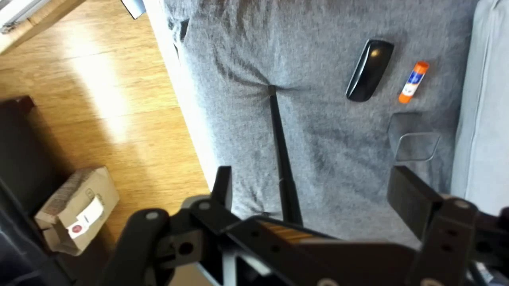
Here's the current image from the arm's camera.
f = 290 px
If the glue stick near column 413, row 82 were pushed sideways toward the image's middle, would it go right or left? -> Left.
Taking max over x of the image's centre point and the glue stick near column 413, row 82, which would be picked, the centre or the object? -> The object.
